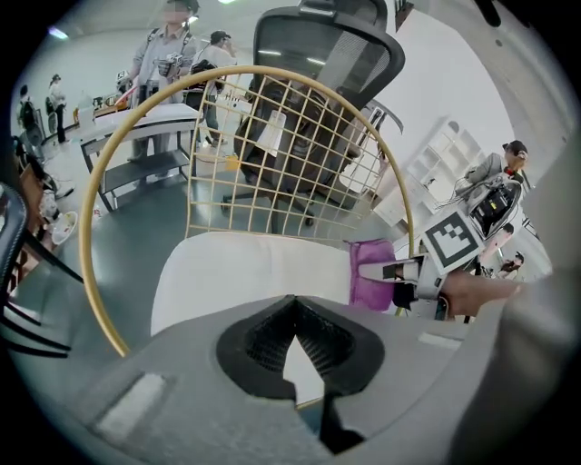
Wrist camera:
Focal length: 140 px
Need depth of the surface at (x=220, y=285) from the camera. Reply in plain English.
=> The camera is 6.9 inches from the surface at (x=220, y=285).
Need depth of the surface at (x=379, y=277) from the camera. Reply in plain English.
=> The camera is 7.2 inches from the surface at (x=379, y=277).
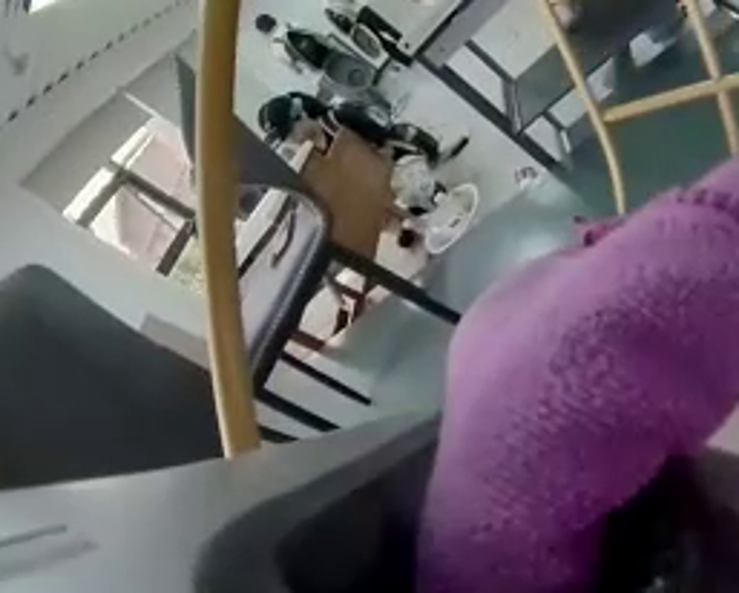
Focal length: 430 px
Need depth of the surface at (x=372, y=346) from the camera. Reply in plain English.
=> The camera is 55.9 inches from the surface at (x=372, y=346).
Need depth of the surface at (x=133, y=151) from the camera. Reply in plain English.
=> The camera is 161.6 inches from the surface at (x=133, y=151).
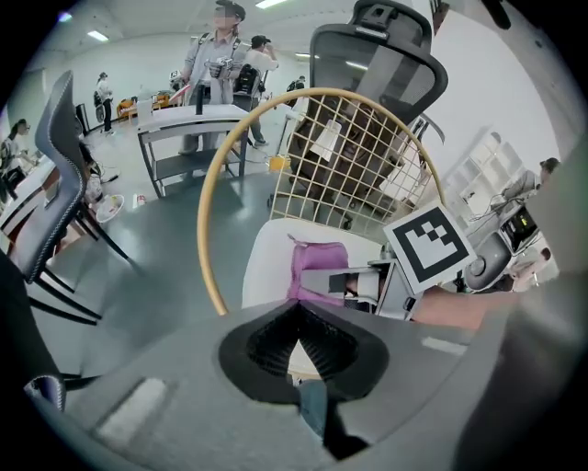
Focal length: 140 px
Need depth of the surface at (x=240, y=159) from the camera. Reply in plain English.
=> The camera is 37.7 inches from the surface at (x=240, y=159).
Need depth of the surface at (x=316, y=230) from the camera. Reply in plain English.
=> The camera is 12.4 inches from the surface at (x=316, y=230).
